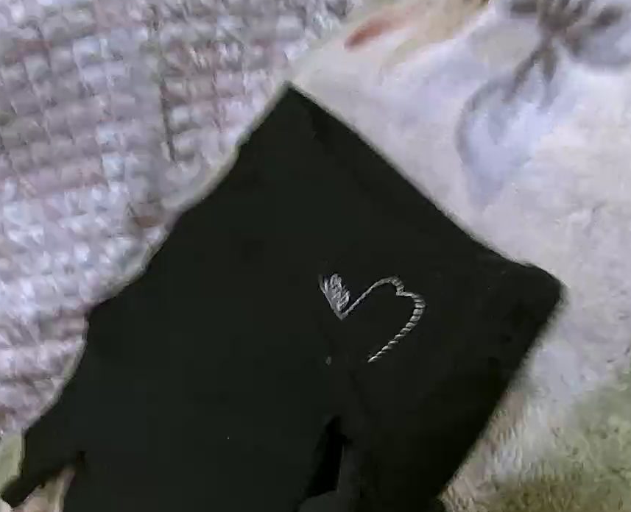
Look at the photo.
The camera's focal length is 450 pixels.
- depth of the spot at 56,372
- 22.3 in.
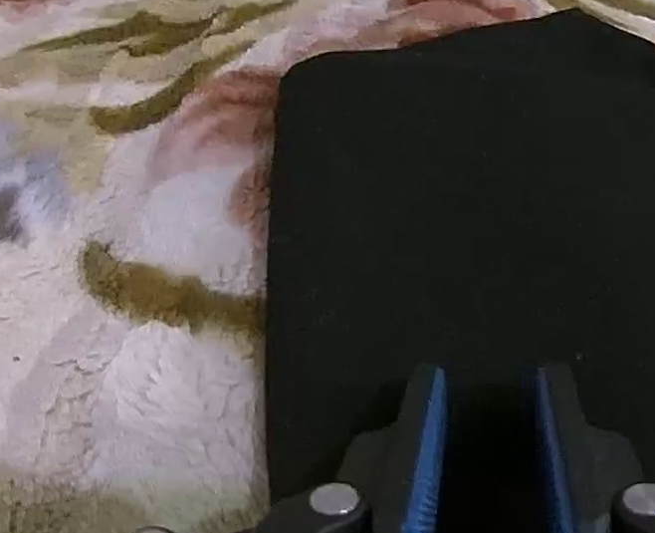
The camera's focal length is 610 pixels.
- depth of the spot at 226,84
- 9.8 in.
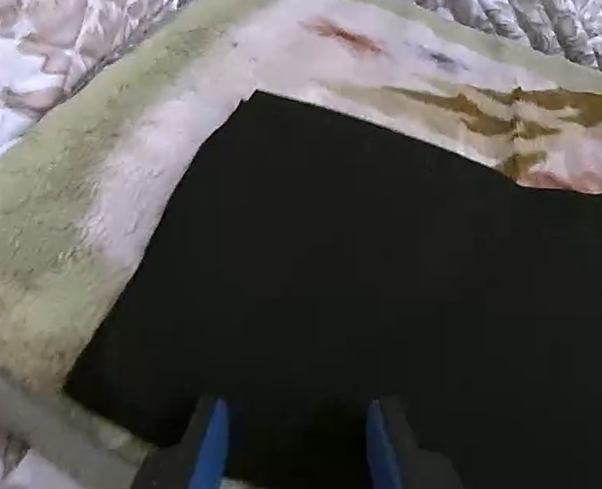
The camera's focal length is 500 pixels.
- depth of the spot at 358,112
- 10.0 in.
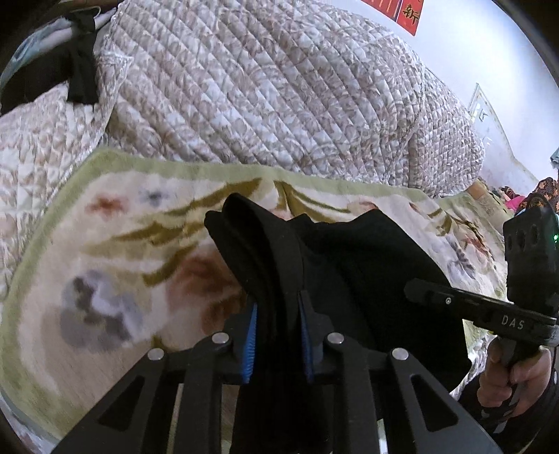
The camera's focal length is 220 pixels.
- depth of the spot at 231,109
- 15.1 in.
